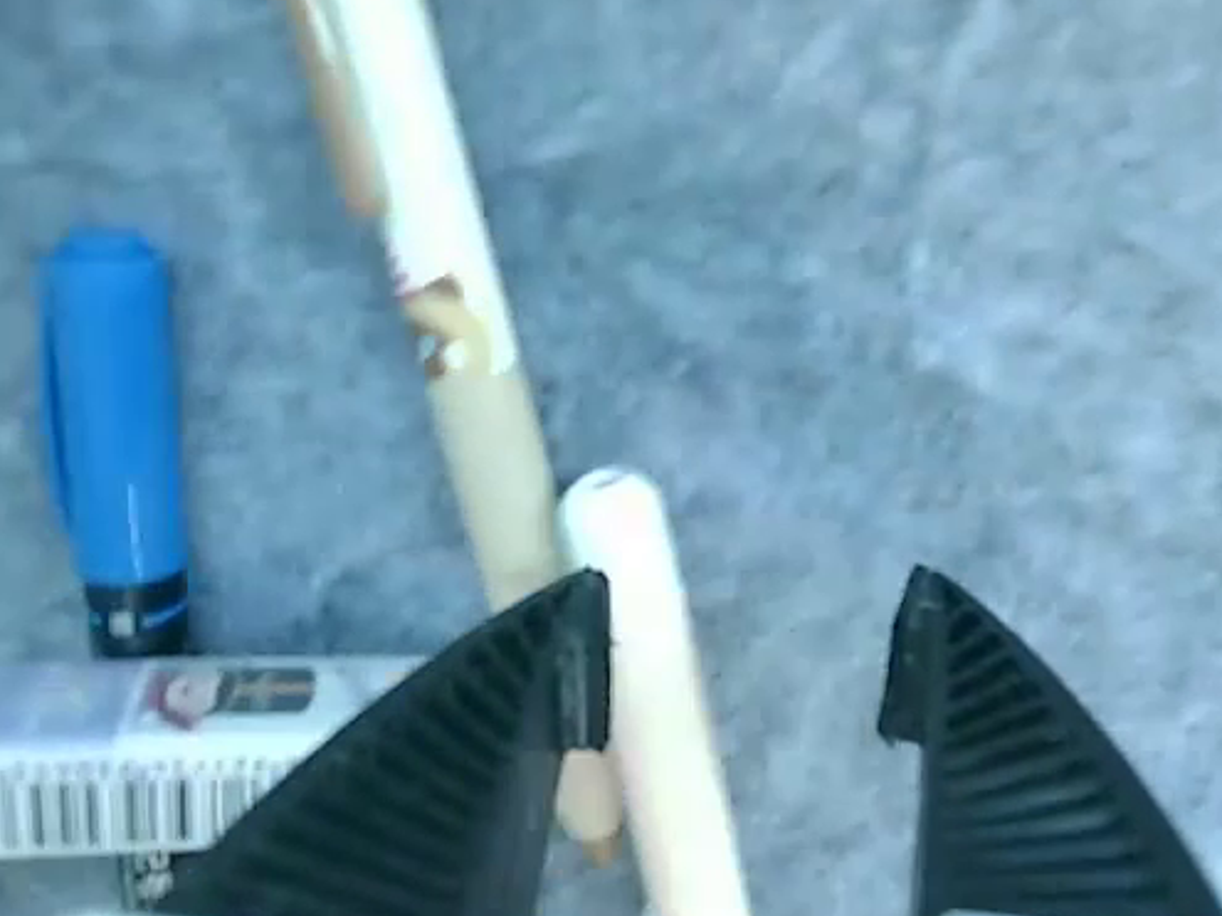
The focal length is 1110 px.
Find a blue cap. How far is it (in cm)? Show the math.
Position in the image: (109, 433)
Opposite edges: (101, 231), (121, 584)
Size in pixels = √((121 - 101)² + (584 - 231)²) = 354 px
True size ≈ 4.0 cm
Distance from the camera = focal length · true size / size in pixels = 1110 · 4.0 / 354 = 12.5 cm
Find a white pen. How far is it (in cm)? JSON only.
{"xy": [657, 719], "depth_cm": 13.0}
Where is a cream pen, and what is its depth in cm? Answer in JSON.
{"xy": [403, 201], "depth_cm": 11.4}
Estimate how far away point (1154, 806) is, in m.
0.089
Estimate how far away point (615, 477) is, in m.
0.128
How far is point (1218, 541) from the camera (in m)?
0.130
